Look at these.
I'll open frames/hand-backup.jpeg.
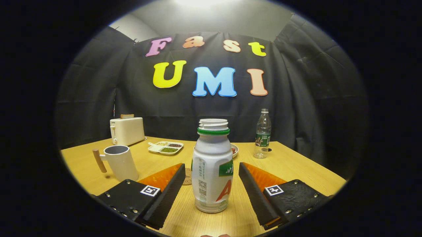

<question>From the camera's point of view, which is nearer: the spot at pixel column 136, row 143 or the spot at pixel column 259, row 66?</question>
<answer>The spot at pixel column 136, row 143</answer>
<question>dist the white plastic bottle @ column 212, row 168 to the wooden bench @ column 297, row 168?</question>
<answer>35.5 cm</answer>
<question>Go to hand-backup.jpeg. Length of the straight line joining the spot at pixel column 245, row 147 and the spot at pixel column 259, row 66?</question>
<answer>77.8 cm</answer>
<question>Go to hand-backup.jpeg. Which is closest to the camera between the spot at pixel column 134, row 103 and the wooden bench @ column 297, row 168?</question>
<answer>The wooden bench @ column 297, row 168</answer>
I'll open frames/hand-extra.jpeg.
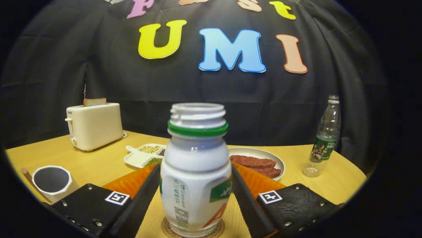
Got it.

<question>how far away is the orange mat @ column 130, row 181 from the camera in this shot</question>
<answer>8.6 cm</answer>
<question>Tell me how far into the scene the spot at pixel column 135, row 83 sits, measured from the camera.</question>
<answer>59.9 cm</answer>
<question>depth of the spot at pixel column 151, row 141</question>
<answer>43.4 cm</answer>
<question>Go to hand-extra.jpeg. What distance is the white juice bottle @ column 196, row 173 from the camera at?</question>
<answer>8.7 cm</answer>
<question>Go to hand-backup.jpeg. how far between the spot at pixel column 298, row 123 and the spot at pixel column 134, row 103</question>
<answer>141.1 cm</answer>
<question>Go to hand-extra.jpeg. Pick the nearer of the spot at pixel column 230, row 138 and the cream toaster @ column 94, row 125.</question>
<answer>The cream toaster @ column 94, row 125</answer>
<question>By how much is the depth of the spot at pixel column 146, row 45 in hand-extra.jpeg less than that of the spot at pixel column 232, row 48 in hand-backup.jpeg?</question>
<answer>18.3 cm</answer>
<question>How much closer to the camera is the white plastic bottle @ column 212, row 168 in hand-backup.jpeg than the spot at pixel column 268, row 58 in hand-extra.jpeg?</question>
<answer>43.0 cm</answer>
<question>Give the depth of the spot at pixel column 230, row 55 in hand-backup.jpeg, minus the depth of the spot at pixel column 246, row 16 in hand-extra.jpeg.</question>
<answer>24.3 cm</answer>
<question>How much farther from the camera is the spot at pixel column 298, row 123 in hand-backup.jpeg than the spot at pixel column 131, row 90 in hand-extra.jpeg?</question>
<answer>10.0 cm</answer>
